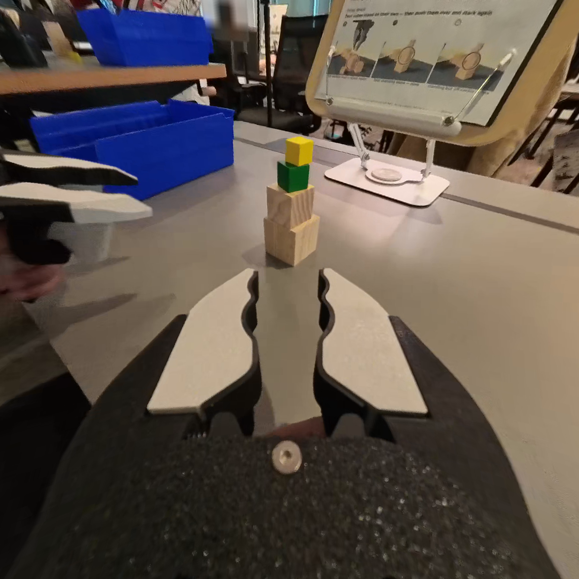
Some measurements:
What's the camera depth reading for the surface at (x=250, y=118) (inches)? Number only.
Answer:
68.9
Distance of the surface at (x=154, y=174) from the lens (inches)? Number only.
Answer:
16.6
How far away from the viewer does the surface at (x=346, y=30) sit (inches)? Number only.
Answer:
15.6
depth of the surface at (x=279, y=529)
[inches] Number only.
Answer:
1.6
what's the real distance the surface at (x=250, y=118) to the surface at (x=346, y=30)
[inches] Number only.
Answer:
63.9
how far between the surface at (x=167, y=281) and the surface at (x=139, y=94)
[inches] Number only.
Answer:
28.6
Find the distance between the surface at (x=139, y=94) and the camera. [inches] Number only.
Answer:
27.0
